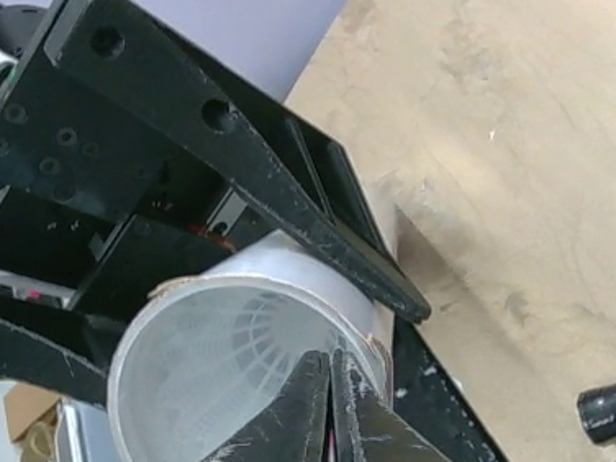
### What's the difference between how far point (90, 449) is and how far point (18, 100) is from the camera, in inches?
26.1 inches

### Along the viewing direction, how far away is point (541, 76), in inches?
18.1 inches

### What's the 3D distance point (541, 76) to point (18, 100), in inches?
15.0 inches

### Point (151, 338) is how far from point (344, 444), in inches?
3.2 inches

